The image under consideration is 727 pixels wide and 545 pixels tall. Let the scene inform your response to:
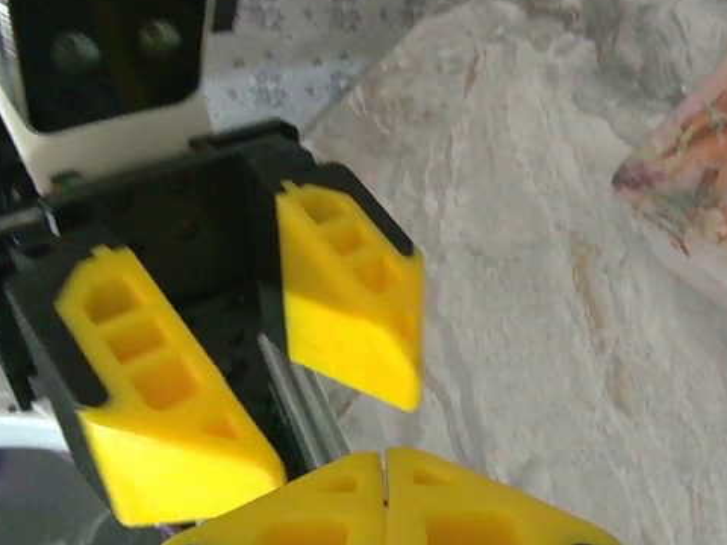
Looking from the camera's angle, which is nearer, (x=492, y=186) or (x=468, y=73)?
(x=492, y=186)

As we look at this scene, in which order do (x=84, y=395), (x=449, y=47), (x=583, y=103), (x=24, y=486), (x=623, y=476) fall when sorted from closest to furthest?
1. (x=84, y=395)
2. (x=623, y=476)
3. (x=583, y=103)
4. (x=449, y=47)
5. (x=24, y=486)

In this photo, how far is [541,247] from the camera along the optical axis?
1.319ft

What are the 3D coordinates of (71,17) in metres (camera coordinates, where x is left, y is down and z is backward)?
(0.058, -0.051, -0.118)

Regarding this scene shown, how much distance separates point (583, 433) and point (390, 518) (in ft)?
0.987

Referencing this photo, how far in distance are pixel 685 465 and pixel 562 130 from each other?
242mm

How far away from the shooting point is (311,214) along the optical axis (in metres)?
0.161

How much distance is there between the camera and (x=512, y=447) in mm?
359

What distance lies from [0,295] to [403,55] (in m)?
0.499

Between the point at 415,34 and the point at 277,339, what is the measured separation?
0.476 m

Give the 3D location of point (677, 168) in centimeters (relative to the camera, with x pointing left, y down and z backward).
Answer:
(-14.9, -4.9, -27.4)

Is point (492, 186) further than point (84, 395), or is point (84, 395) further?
point (492, 186)

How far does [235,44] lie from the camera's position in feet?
1.977

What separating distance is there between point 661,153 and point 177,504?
0.265 meters

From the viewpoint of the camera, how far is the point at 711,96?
277 millimetres

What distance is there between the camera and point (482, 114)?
48.5cm

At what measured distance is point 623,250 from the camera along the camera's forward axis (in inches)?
14.40

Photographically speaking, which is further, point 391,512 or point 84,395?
point 84,395

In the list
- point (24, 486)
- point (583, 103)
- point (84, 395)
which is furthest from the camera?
point (24, 486)

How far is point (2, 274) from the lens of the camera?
0.151 metres

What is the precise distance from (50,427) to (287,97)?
1.404 feet

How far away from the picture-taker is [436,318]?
43.1cm

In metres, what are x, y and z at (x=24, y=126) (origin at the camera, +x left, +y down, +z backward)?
(0.079, -0.034, -0.138)
